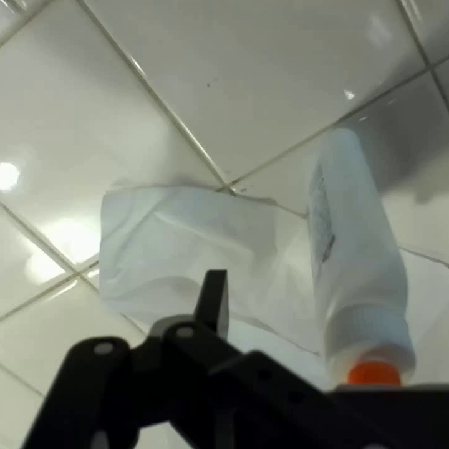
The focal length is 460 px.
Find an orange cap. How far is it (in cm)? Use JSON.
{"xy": [370, 371], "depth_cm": 12.9}
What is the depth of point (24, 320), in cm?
30.9
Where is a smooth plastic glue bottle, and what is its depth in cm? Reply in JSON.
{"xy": [358, 267], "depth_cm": 15.2}
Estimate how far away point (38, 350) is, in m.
0.325
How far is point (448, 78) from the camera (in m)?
0.209
